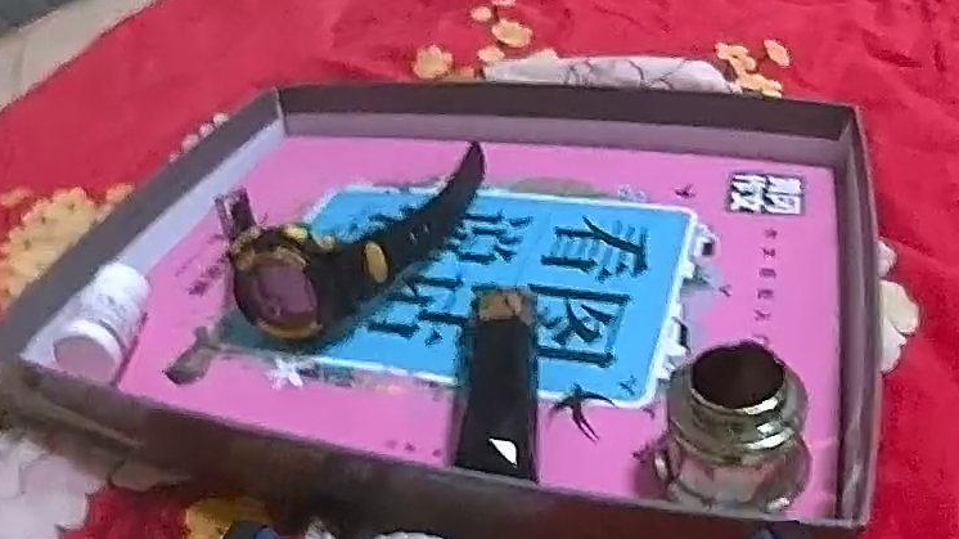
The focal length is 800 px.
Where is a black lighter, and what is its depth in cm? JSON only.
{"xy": [496, 401], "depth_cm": 21.6}
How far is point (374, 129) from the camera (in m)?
0.402
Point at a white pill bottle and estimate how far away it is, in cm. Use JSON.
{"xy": [104, 320], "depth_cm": 26.4}
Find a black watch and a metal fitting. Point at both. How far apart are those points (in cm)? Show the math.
Black watch: at (333, 266), depth ≈ 26.3 cm
Metal fitting: at (732, 427), depth ≈ 18.7 cm
Offset in the image plane ≈ 12.3 cm
Depth offset = 26.3 − 18.7 = 7.6 cm
Distance = √(offset in the image plane² + depth offset²) = √(12.3² + 7.6²) = 14.5 cm
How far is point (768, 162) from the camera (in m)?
0.342
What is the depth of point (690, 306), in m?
0.272
